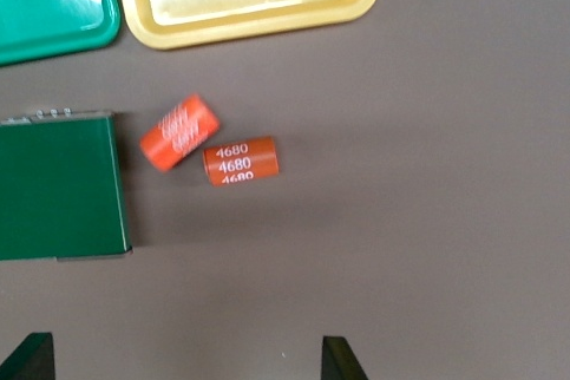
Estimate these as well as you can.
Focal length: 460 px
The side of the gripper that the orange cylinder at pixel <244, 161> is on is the right.
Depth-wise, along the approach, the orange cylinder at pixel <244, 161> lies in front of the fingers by 13.7 inches.
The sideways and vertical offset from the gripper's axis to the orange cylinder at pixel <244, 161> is 1.5 inches right and 1.7 inches up.
